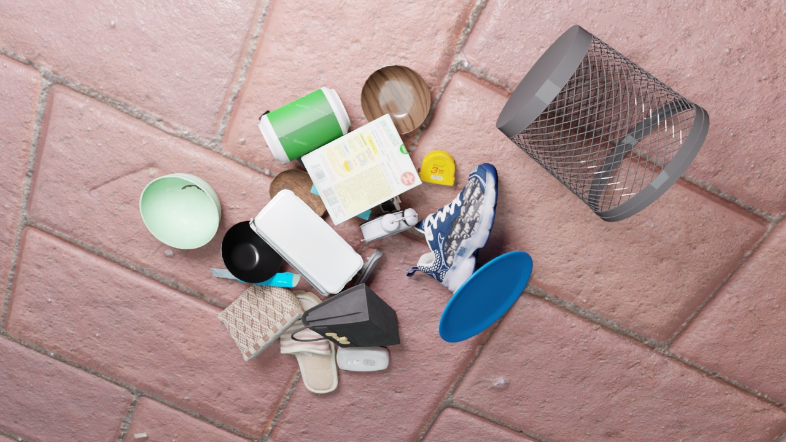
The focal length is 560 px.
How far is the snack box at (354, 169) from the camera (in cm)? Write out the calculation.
Edges: (318, 191), (405, 148)
True size parallel to the image plane ~ 16.8 cm
Apparent size = sqrt((405 - 318)**2 + (191 - 148)**2) = 97 px
Distance = focal length * true size / apparent size = 560 * 16.8 / 97 = 97.0 cm
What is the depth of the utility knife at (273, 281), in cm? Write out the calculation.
Edges: (213, 275), (300, 280)
True size parallel to the image plane ~ 17.4 cm
Apparent size = sqrt((300 - 213)**2 + (280 - 275)**2) = 87 px
Distance = focal length * true size / apparent size = 560 * 17.4 / 87 = 112.0 cm
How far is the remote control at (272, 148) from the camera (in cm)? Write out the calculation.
Edges: (266, 110), (302, 168)
True size parallel to the image plane ~ 12.3 cm
Apparent size = sqrt((302 - 266)**2 + (168 - 110)**2) = 68 px
Distance = focal length * true size / apparent size = 560 * 12.3 / 68 = 101.3 cm
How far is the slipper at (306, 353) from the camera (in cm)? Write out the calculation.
Edges: (301, 290), (314, 393)
True size parallel to the image plane ~ 22.1 cm
Apparent size = sqrt((314 - 301)**2 + (393 - 290)**2) = 104 px
Distance = focal length * true size / apparent size = 560 * 22.1 / 104 = 119.0 cm
